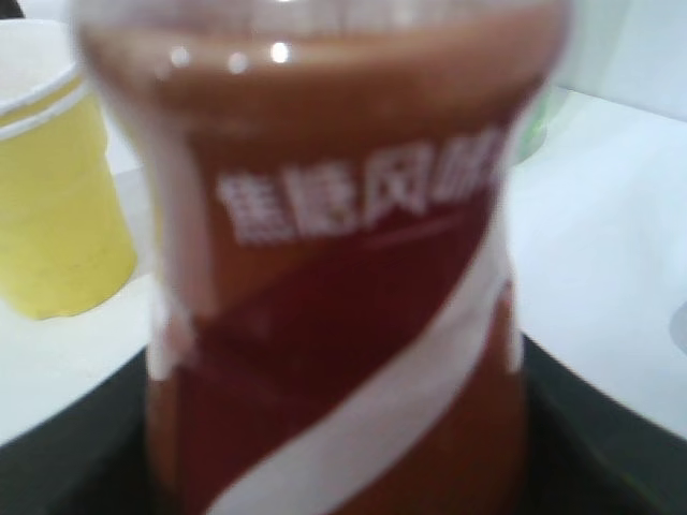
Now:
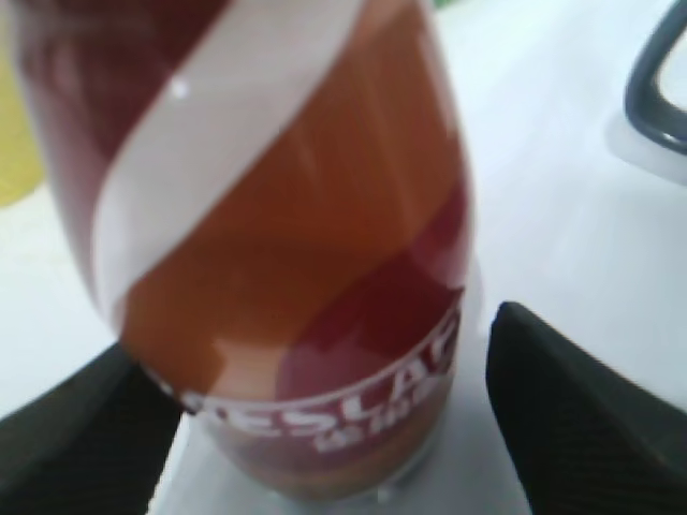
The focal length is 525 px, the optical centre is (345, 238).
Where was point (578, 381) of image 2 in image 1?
on the gripper
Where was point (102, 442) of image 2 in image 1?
on the gripper
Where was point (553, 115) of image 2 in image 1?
[611, 271]
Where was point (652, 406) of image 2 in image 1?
on the gripper
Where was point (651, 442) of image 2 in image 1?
on the gripper
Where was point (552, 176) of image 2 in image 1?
[608, 339]
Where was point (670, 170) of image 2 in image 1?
out of view
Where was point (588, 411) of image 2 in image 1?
on the gripper
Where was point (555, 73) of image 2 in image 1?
[614, 227]
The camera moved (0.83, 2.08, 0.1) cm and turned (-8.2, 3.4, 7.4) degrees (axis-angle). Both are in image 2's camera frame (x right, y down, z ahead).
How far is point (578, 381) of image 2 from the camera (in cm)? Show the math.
Same point in image 1: it moves with the camera, so can't triangulate
Depth ≈ 8.6 cm
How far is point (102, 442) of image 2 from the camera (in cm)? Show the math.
Same point in image 1: it moves with the camera, so can't triangulate
Depth ≈ 8.3 cm
